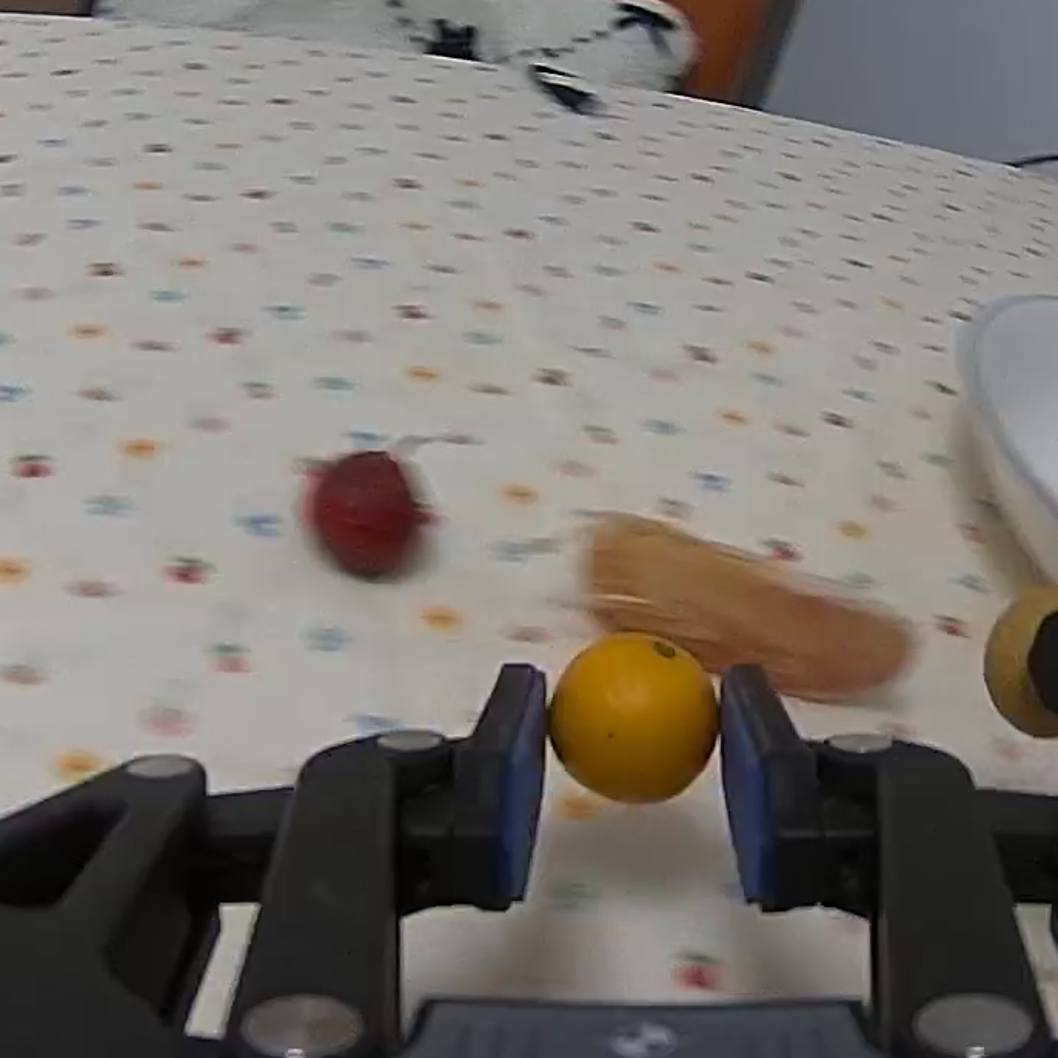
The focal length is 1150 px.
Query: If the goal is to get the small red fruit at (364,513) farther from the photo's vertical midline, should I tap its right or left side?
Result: Right.
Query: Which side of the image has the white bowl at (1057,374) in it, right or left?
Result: Right.
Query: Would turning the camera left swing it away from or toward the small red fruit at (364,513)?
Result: Toward.
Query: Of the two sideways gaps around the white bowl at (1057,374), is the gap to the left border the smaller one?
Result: No.
